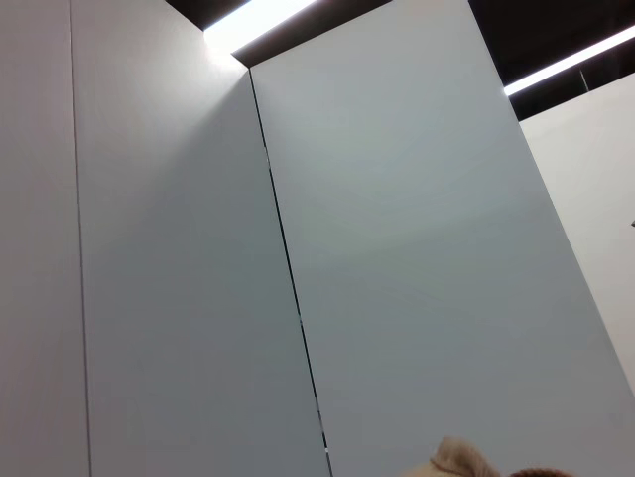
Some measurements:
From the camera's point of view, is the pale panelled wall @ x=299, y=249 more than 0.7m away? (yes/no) Yes.
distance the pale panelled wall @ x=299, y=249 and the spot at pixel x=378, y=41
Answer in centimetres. Approximately 41.1cm.
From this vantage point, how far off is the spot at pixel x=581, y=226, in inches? Approximately 69.9in.
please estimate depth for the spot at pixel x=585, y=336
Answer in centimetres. Approximately 84.8cm.
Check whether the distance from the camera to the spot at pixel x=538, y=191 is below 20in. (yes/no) No.
